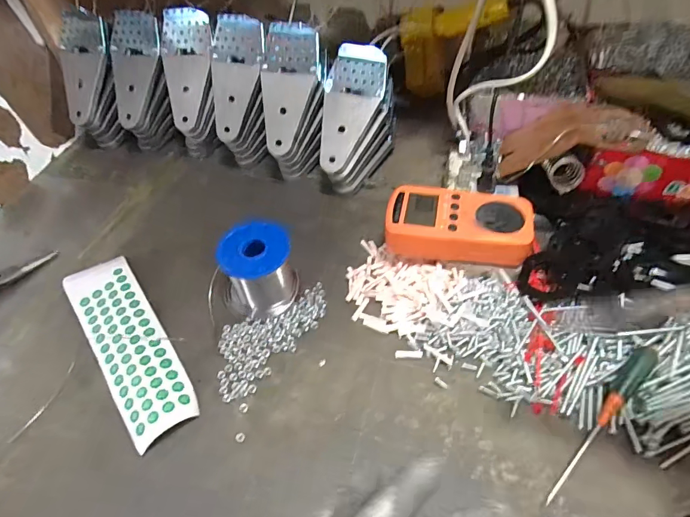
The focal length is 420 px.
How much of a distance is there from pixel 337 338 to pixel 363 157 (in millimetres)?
228

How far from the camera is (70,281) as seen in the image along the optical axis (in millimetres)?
442

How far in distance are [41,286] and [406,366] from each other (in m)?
0.386

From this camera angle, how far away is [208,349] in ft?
1.262

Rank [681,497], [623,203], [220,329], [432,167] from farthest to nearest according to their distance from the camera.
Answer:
[432,167], [623,203], [220,329], [681,497]

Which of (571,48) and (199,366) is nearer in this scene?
(199,366)

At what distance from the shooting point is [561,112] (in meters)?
0.458

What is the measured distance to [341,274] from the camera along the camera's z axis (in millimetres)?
431

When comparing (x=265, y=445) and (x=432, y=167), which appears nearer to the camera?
(x=265, y=445)

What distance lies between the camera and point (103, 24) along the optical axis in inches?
21.34

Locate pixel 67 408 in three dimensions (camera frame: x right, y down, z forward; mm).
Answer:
(-232, 125, 356)

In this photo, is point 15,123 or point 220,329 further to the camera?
point 15,123

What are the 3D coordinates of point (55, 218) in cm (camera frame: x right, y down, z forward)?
(-36.2, -5.0, 53.1)

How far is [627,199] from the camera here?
1.449ft

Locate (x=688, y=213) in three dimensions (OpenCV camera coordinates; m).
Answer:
(0.339, -0.045, 0.419)

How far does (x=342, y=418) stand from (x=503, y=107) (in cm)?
38.9

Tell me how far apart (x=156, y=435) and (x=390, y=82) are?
42.8 centimetres

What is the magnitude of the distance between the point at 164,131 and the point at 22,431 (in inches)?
15.78

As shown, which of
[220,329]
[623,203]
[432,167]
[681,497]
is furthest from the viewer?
[432,167]

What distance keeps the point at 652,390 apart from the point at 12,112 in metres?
0.746

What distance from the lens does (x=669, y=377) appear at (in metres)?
0.330

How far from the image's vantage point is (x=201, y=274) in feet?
1.432

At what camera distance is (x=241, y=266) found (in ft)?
1.192
